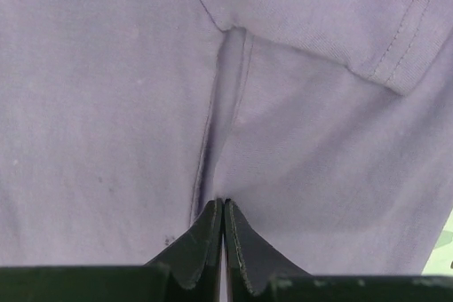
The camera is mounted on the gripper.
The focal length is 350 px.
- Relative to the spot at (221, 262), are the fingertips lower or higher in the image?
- higher
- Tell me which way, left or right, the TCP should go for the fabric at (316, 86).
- right
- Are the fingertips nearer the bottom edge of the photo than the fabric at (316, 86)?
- yes
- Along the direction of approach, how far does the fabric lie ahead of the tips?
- approximately 4.0 cm
